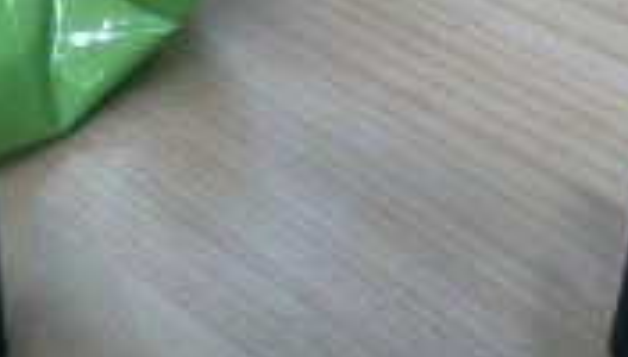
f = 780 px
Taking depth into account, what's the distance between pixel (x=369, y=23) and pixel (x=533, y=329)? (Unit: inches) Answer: 2.1 in
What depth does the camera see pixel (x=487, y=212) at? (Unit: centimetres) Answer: 11.3 cm
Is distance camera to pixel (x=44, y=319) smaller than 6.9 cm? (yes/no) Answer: no
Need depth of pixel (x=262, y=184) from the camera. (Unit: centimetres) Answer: 11.2 cm
